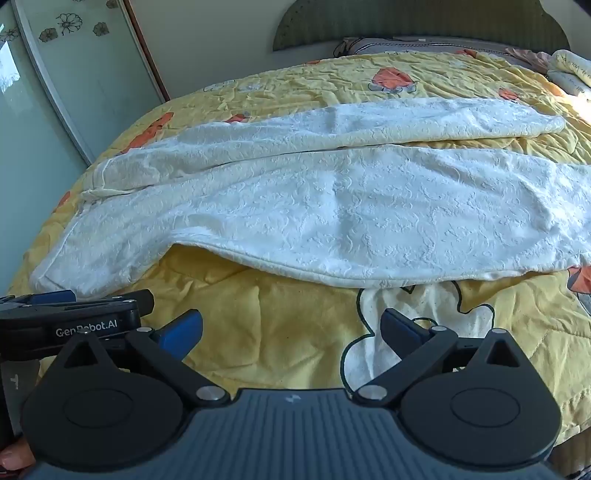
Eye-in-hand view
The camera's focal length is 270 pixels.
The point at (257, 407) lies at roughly 0.05 m from the camera.
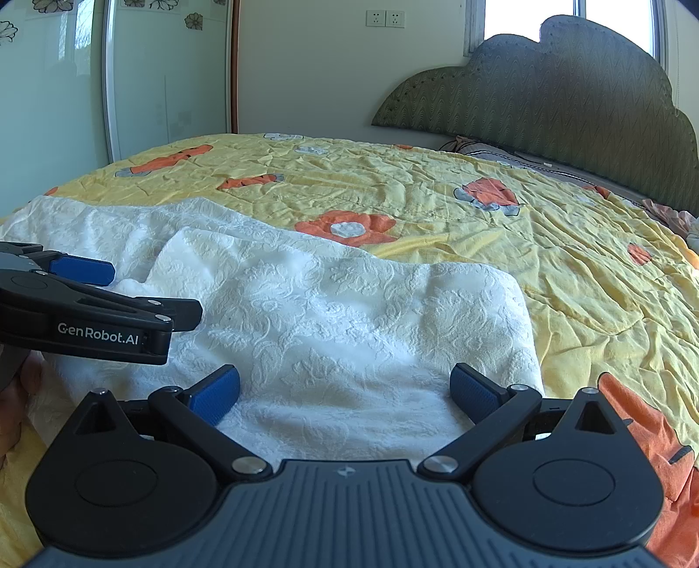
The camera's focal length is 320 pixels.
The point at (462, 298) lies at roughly 0.18 m from the camera.
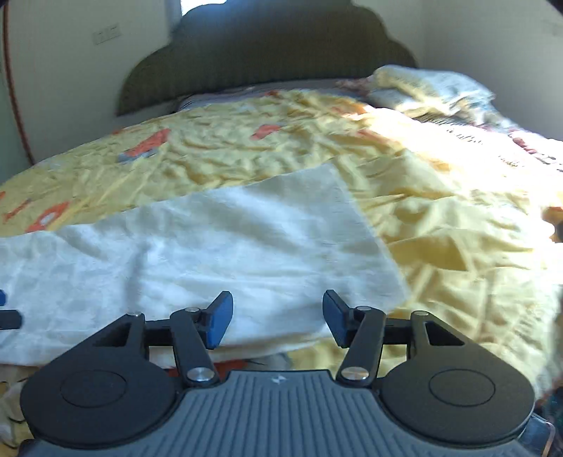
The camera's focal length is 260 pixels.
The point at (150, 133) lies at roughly 0.60 m from the camera.
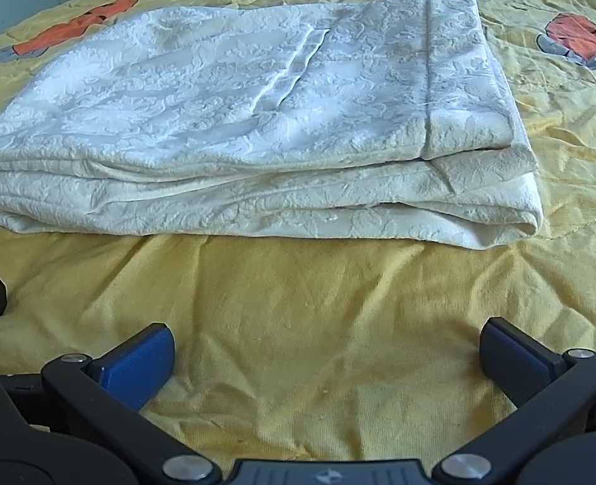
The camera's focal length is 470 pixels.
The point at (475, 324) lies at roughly 0.15 m from the camera.
